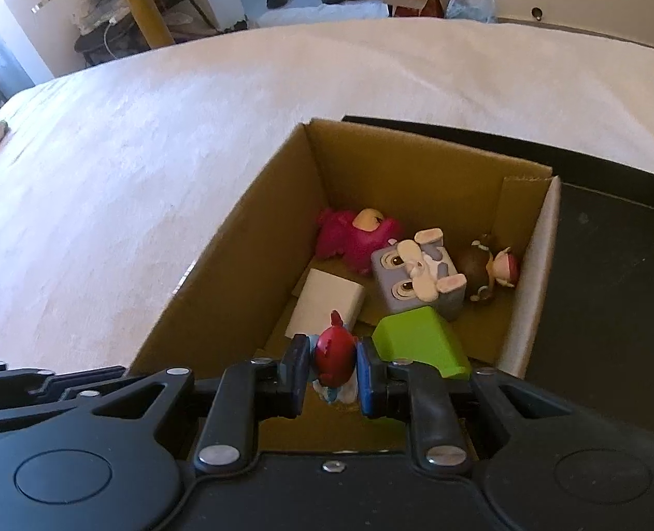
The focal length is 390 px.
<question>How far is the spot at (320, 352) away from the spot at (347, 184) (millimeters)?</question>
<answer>About 139mm.</answer>
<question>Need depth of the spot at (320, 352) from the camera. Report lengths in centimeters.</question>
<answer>Approximately 12.6cm.</answer>
